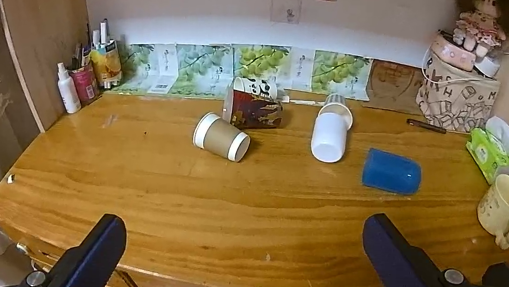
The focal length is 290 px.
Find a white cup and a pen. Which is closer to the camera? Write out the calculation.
White cup: at (329, 134), depth ≈ 50.1 cm
Pen: at (425, 125), depth ≈ 59.6 cm
Compare the depths: 50.1 < 59.6
Answer: white cup
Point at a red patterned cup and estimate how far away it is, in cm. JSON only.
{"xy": [253, 109], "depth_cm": 54.9}
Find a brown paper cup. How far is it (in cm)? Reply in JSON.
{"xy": [220, 137], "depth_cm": 49.0}
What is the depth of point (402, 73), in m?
0.672
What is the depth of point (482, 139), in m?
0.473
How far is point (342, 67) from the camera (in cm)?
69.5
